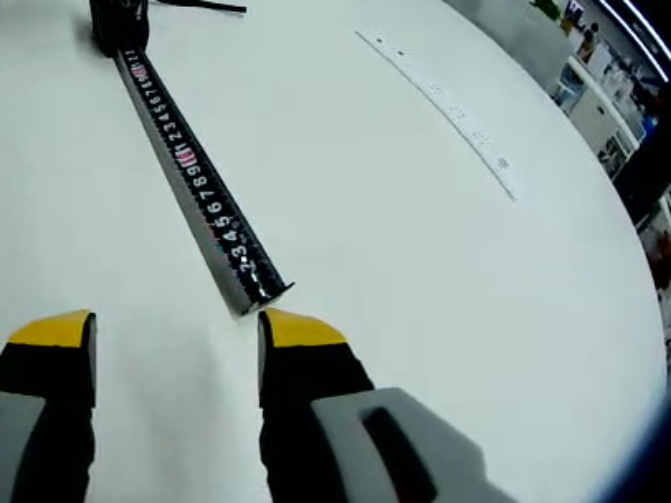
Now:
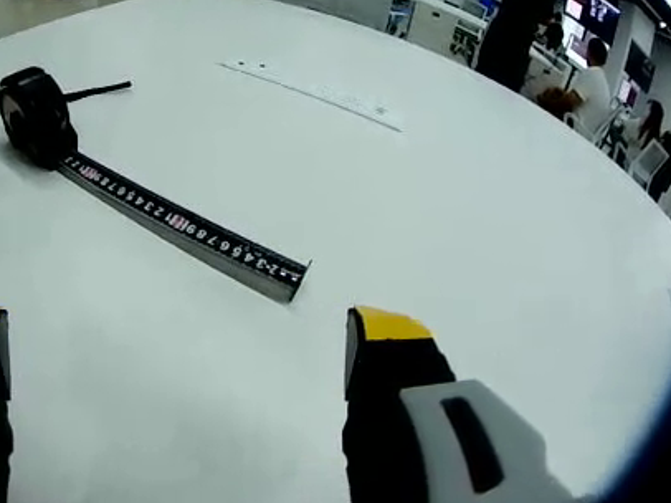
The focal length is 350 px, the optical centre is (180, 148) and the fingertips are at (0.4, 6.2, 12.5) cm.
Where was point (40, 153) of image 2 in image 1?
[103, 35]
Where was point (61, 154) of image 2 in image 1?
[125, 45]
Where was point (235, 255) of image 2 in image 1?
[217, 225]
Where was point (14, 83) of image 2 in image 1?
out of view
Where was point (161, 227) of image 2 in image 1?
[165, 154]
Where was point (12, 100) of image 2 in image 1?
out of view
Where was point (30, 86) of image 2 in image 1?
out of view
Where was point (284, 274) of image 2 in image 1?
[254, 280]
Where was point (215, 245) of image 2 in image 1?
[204, 202]
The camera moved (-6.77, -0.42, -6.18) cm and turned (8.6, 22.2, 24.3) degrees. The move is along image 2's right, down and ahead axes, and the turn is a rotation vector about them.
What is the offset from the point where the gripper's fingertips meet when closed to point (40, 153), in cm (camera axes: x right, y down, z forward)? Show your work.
Match in image 1: (103, 35)
Lens distortion: small
With the camera's turn undone = (103, 35) rotated by (-8.6, -22.2, -24.3) degrees = (-91, 153)
Parallax in x = -91 − 40 = -131 px
Pixels from centre = -91 − 180 = -271 px
Depth = (focal length × move right − pixels from centre × move ahead) ÷ parallax = (350 × (-6.77) − (-271) × (-6.18)) ÷ (-131) = (-2369.5 − 1674.78) ÷ (-131) = -4044.28 ÷ (-131) = 30.9 cm
Right of the camera ≈ -13.0 cm
Down from the camera ≈ 0.4 cm
Offset = (right, down, depth) − fingertips = (-13.0, 0.4, 30.9) − (0.4, 6.2, 12.5) = (-13.4, -5.8, 18.4) cm
Between the fingers? no
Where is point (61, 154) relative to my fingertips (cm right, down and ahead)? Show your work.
Match in image 1: (125, 45)
Lens distortion: small
With the camera's turn undone = (125, 45) rotated by (-8.6, -22.2, -24.3) degrees = (-58, 154)
Parallax in x = -58 − 61 = -119 px
Pixels from centre = -58 − 180 = -238 px
Depth = (focal length × move right − pixels from centre × move ahead) ÷ parallax = (350 × (-6.77) − (-238) × (-6.18)) ÷ (-119) = (-2369.5 − 1470.84) ÷ (-119) = -3840.34 ÷ (-119) = 32.3 cm
Right of the camera ≈ -11.4 cm
Down from the camera ≈ 0.6 cm
Offset = (right, down, depth) − fingertips = (-11.4, 0.6, 32.3) − (0.4, 6.2, 12.5) = (-11.8, -5.6, 19.8) cm
Between the fingers? no
